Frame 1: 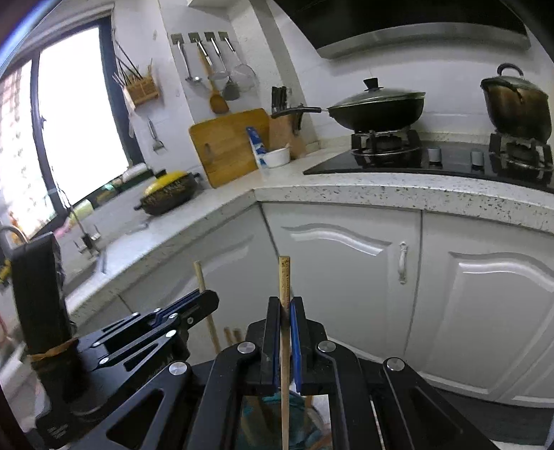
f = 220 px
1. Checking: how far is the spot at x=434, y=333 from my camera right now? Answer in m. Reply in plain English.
Around 0.409 meters.
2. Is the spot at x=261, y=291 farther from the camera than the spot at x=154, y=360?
Yes.
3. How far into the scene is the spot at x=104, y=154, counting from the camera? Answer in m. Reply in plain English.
0.818 meters or so.
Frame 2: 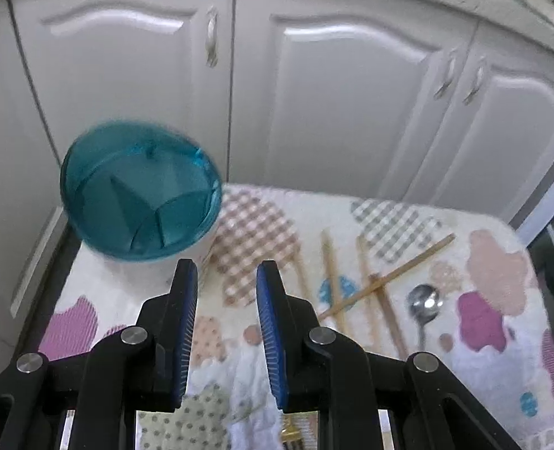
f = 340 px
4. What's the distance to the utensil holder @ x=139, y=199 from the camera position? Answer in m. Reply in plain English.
Depth: 0.284 meters.
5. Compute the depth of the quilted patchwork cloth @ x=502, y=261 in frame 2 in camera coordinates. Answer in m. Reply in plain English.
The quilted patchwork cloth @ x=502, y=261 in frame 2 sits about 0.400 meters away.
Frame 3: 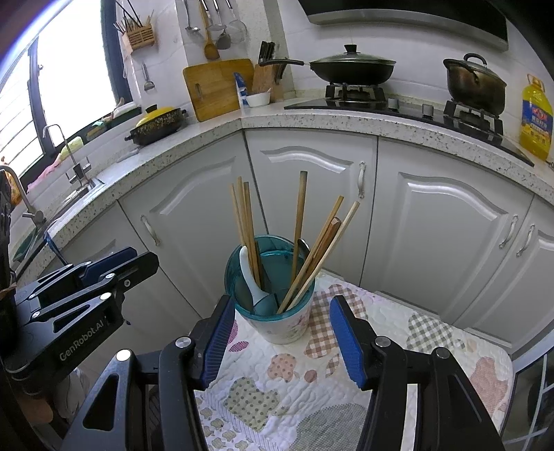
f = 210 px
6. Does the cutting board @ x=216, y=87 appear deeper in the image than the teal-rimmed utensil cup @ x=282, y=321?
Yes.
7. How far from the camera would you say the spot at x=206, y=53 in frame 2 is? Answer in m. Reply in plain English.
0.547 meters or so.
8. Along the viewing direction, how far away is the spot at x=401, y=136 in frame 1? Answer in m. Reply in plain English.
Roughly 0.560 meters from the viewpoint.
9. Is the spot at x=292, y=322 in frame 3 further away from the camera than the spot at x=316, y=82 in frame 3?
No.
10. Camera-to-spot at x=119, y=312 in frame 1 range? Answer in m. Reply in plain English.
Roughly 0.389 meters.
